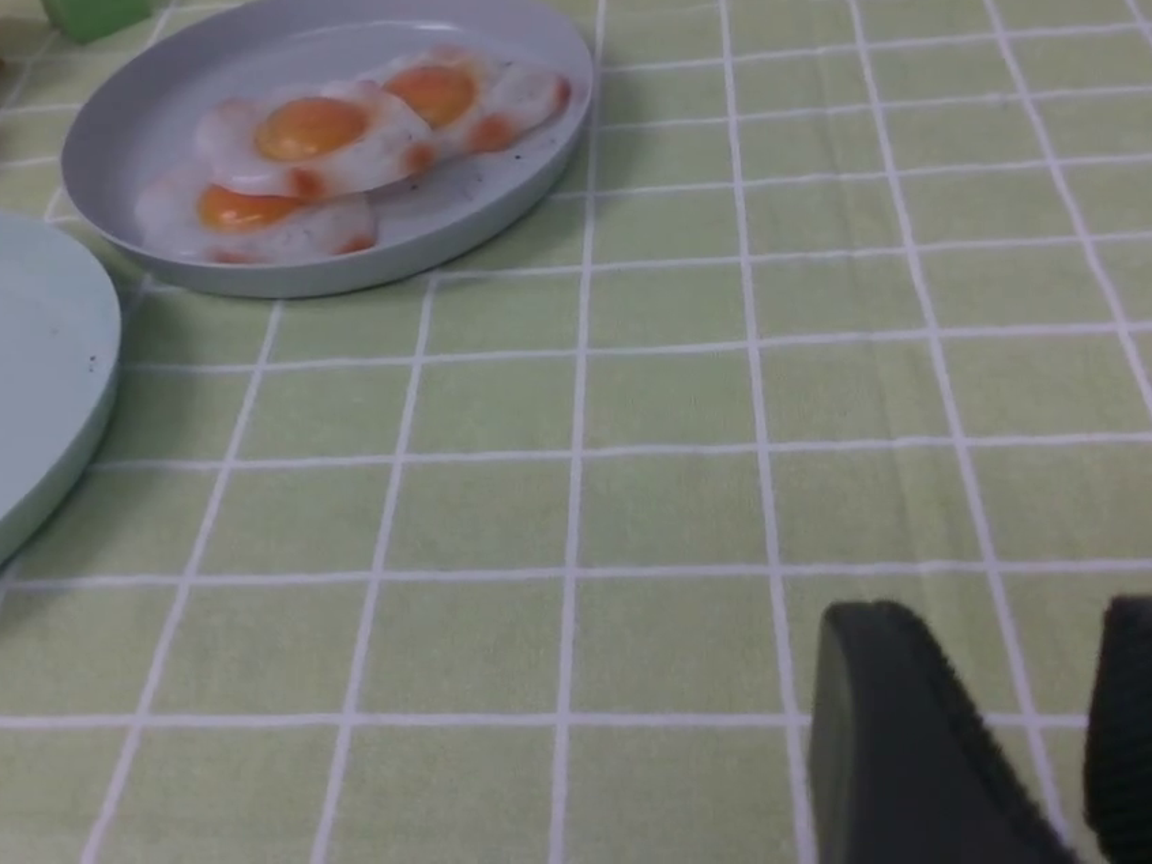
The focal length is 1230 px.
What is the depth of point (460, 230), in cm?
37.8
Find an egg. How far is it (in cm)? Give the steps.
Location: (315, 144)
Endpoints: (206, 163), (422, 120)
Apparent span = sqrt((422 - 206)**2 + (163 - 120)**2) = 220 px
Actual span ~ 7.3 cm
Depth = focal length * actual span / apparent span = 1230 * 7.3 / 220 = 40.8 cm
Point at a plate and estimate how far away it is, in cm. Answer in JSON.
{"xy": [322, 31], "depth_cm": 49.8}
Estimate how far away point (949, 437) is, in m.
0.308
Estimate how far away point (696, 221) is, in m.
0.386
